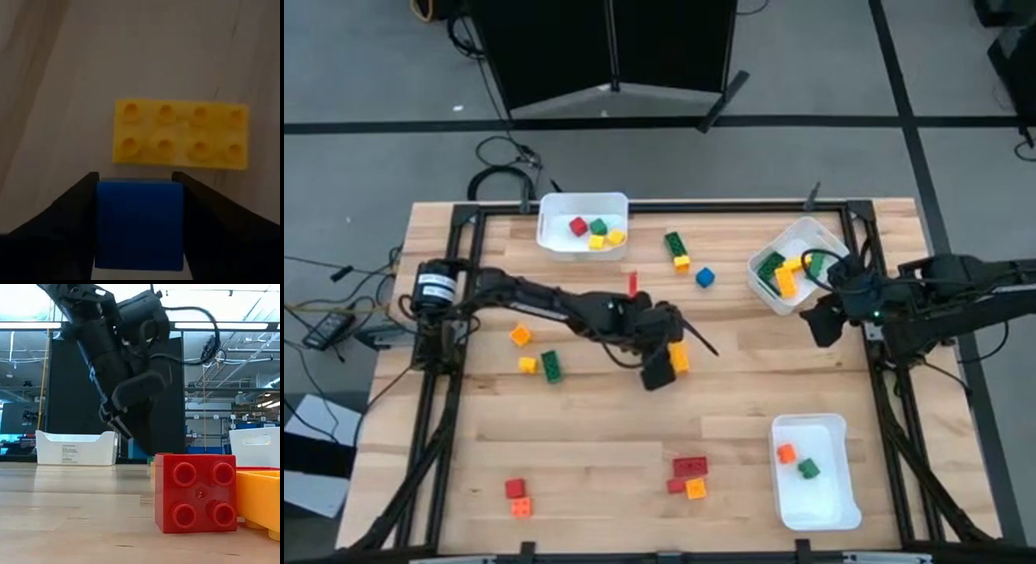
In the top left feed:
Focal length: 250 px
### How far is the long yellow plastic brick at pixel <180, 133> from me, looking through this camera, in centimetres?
around 12.2 cm

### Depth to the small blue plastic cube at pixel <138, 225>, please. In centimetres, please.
around 8.4 cm

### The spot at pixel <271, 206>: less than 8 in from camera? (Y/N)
Y

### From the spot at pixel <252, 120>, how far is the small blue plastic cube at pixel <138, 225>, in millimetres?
around 97 mm

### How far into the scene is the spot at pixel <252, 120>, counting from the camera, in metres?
around 0.146 m

